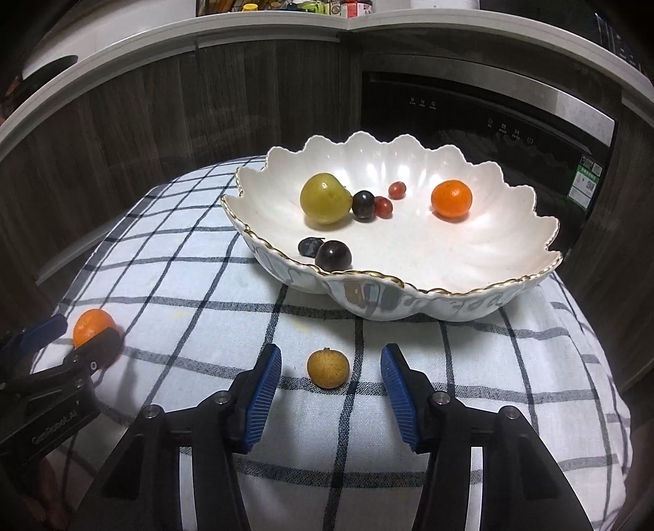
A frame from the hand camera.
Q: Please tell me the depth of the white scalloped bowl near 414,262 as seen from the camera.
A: Roughly 200 millimeters.
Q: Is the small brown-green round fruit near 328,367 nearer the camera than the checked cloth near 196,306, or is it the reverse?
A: The small brown-green round fruit is in front.
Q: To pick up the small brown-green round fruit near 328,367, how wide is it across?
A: Maybe 23 millimeters.
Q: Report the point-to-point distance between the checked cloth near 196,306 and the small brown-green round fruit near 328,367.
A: They're about 120 millimeters apart.
